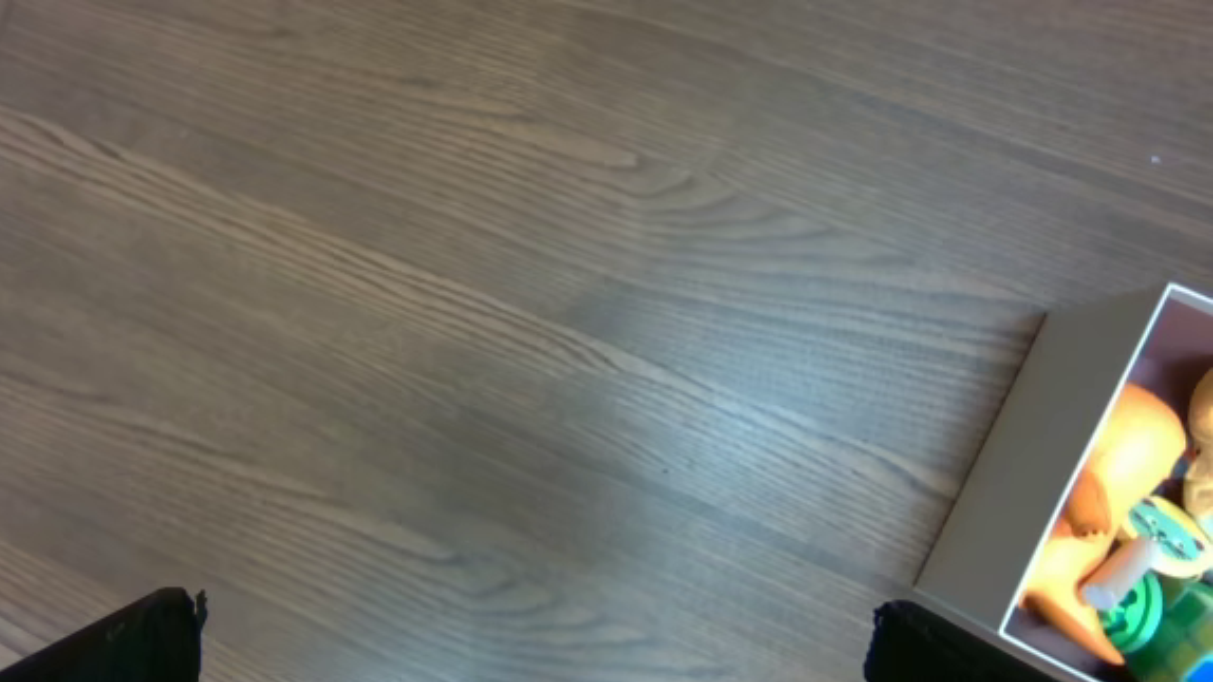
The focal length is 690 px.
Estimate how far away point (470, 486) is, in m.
0.447
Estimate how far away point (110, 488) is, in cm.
46.9
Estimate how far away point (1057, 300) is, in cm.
42.2
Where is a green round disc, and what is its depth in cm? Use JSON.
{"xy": [1131, 621], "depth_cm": 35.6}
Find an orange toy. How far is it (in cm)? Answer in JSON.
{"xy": [1140, 444], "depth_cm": 35.3}
